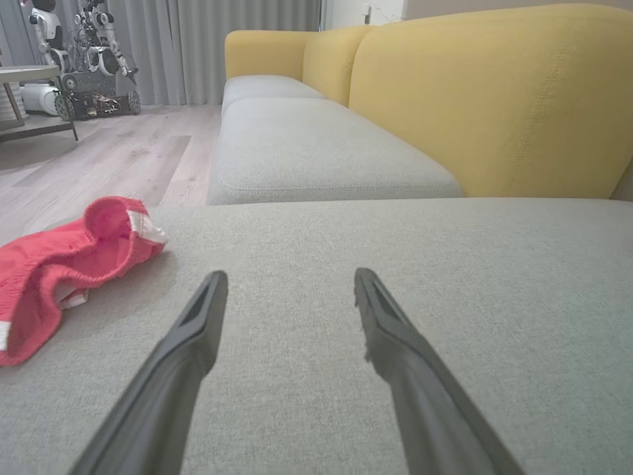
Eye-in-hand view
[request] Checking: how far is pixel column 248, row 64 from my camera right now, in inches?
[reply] About 105.4 in.
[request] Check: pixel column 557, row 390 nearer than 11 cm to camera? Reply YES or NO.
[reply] NO
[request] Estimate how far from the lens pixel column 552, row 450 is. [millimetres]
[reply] 200 mm.
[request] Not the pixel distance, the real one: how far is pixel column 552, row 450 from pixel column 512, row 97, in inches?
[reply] Roughly 26.1 in.
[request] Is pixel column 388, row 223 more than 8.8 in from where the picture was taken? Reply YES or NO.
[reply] YES
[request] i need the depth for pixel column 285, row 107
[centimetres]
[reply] Depth: 124.4 cm.
